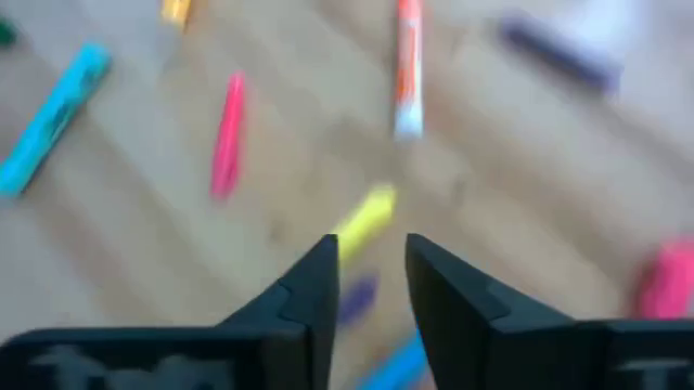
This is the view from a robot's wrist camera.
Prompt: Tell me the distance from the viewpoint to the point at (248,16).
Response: 0.276 meters.

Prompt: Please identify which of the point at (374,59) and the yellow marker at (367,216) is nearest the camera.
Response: The yellow marker at (367,216).

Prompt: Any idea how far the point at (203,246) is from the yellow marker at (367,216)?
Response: 0.109 meters.

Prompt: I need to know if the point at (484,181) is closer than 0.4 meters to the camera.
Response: Yes.

